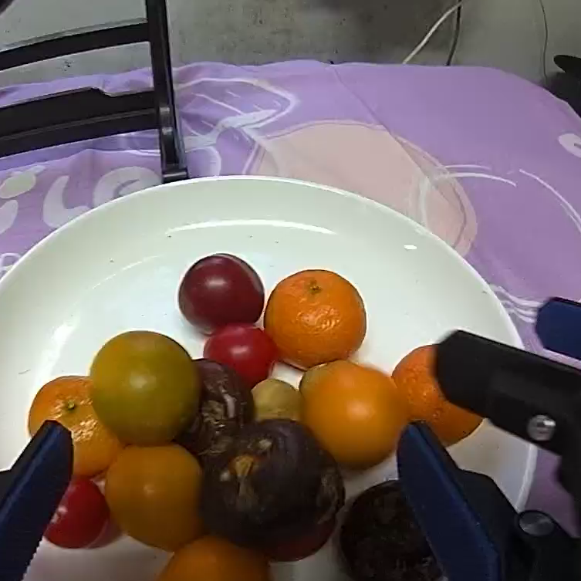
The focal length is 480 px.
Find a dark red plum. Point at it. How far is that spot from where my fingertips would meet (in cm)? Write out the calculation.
Where the fingertips would meet: at (233, 427), depth ≈ 13.1 cm
Dark red plum: at (219, 289), depth ≈ 20.6 cm
Ahead = object depth − fingertip depth = 20.6 − 13.1 = 7.5 cm
Right of the fingertips ≈ -0.6 cm
Down from the fingertips ≈ -4.1 cm
Total distance = √(ahead² + right² + down²) = √(7.5² + (-0.6)² + (-4.1)²) = 8.6 cm
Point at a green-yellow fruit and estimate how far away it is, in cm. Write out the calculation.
Pixel: (144, 387)
Opposite edges: (145, 331), (145, 446)
Apparent size = 446 − 331 = 115 px
Actual size ≈ 3.7 cm
Depth = focal length × actual size ÷ apparent size = 480 × 3.7 ÷ 115 = 15.4 cm
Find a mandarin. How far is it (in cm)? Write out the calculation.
Pixel: (313, 316)
Opposite edges: (265, 330), (365, 306)
Apparent size = √((365 − 265)² + (330 − 306)²) = 103 px
Actual size ≈ 4.4 cm
Depth = focal length × actual size ÷ apparent size = 480 × 4.4 ÷ 103 = 20.5 cm
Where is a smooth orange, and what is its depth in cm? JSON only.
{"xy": [353, 413], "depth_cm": 14.8}
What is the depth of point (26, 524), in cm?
8.2
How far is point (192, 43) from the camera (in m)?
0.856
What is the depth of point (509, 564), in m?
0.063
